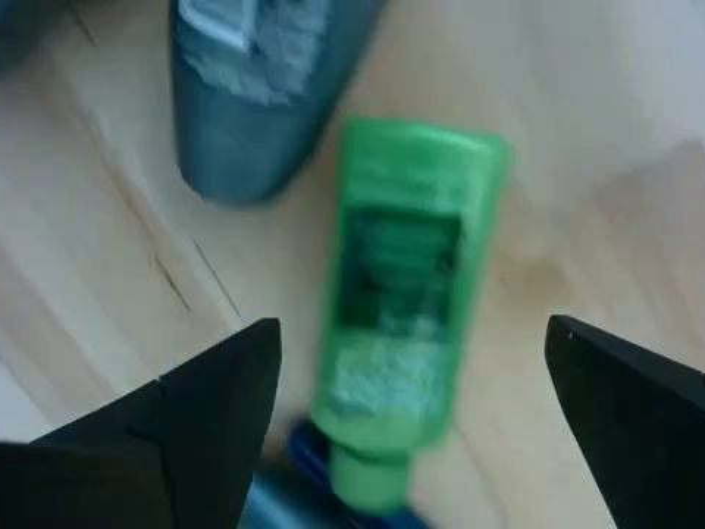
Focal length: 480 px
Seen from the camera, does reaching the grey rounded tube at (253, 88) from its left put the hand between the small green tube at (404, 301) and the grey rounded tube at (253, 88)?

no

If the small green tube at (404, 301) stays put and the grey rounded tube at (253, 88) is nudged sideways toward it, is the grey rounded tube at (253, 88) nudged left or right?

right

